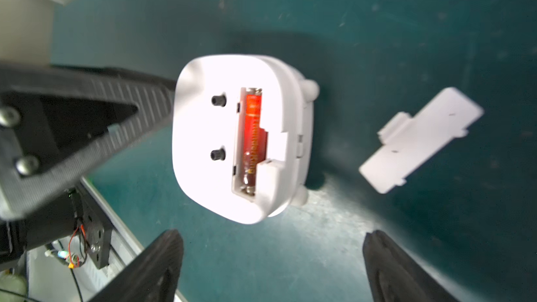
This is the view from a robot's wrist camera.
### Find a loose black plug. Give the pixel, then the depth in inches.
I can't find the loose black plug in this picture.

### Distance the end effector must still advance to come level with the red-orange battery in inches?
Looks like 1.7 inches.

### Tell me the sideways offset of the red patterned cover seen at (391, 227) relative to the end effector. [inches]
I can't answer that: there isn't a red patterned cover in the photo.

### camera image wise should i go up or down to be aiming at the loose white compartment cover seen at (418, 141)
Shift up, then it points at the loose white compartment cover seen at (418, 141).

